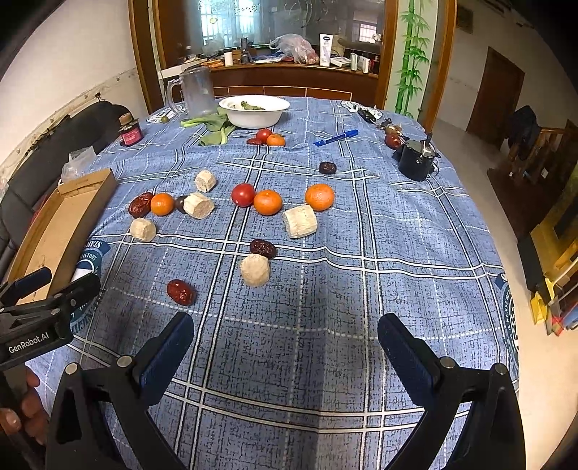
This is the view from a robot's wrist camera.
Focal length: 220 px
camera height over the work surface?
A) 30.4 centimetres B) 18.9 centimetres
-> B) 18.9 centimetres
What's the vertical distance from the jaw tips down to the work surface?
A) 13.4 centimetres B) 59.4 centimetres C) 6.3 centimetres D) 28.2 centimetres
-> C) 6.3 centimetres
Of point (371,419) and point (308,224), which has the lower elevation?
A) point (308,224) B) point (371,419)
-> B) point (371,419)
